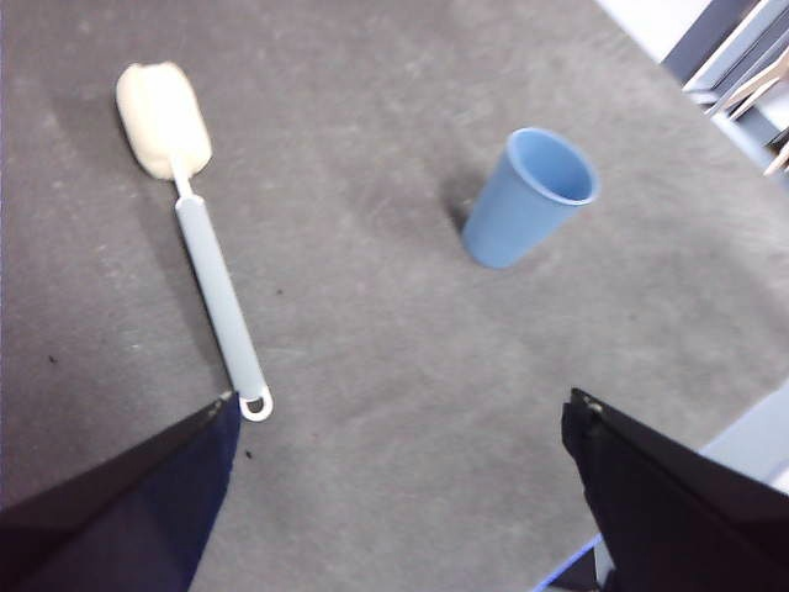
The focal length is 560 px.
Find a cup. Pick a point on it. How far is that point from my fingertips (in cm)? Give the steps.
Where the fingertips would meet: at (403, 410), depth ≈ 13.3 cm
Cup: at (513, 216), depth ≈ 45.9 cm
Ahead = object depth − fingertip depth = 45.9 − 13.3 = 32.6 cm
Right of the fingertips ≈ 9.0 cm
Down from the fingertips ≈ -9.3 cm
Total distance = √(ahead² + right² + down²) = √(32.6² + 9.0² + (-9.3)²) = 35.1 cm
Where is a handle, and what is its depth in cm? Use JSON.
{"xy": [242, 364], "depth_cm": 35.1}
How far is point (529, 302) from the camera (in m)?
0.510
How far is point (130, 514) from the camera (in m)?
0.087
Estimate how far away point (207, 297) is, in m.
0.369
